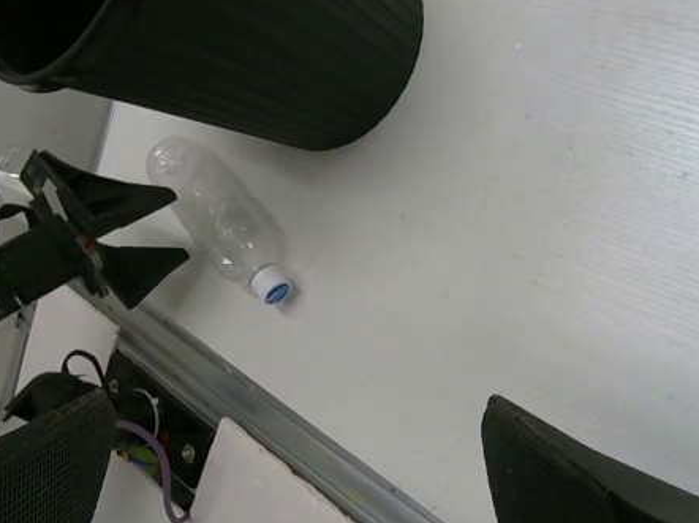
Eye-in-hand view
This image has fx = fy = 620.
**How wide should I open the fingers to get around the bottle?**
about 0.069 meters

